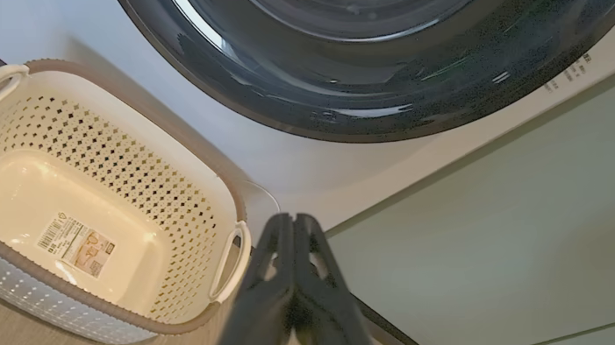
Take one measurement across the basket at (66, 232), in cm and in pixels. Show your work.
True span ≈ 24.2 cm
Edge pixels: (12, 304), (152, 122)
Apparent span = √((152 - 12)² + (304 - 122)²) = 230 px
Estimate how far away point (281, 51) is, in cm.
43.0
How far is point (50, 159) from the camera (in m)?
0.544
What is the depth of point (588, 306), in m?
0.626
